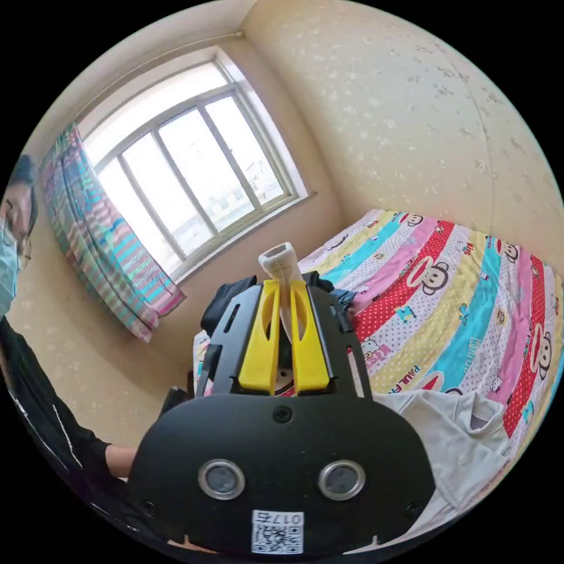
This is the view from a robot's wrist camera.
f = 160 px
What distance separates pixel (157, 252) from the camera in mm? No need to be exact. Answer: 1162 mm.
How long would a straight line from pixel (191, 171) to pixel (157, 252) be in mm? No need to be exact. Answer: 754 mm.
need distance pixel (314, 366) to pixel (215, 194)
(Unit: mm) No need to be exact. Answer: 1557 mm.
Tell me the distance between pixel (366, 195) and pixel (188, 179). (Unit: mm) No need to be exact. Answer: 1481 mm.
